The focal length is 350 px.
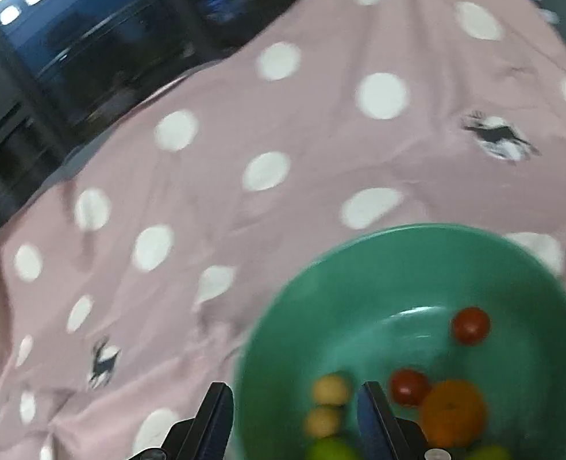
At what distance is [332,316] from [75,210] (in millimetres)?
511

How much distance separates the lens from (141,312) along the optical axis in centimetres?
44.0

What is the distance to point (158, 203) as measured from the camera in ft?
1.732

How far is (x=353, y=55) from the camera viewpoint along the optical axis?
0.475 metres

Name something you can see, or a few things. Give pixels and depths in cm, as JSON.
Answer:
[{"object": "green bowl", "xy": [518, 272], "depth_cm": 17.9}]

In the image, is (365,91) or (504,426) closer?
(504,426)

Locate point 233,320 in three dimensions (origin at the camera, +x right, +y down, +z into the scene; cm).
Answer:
(-4.6, 8.1, 31.1)

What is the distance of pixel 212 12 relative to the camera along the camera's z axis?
104.1 centimetres

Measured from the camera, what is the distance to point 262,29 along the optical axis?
46.70 inches

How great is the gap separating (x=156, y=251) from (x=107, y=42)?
95.3cm

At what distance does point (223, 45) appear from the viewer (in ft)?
3.578

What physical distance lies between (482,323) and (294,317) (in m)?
0.130

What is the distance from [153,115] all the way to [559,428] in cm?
63.6

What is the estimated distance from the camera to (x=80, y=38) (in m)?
0.948

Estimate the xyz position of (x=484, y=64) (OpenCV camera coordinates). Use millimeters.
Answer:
(263, -240, 389)

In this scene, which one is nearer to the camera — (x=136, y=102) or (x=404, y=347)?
(x=404, y=347)

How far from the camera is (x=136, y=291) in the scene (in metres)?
0.475

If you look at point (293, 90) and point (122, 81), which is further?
point (122, 81)
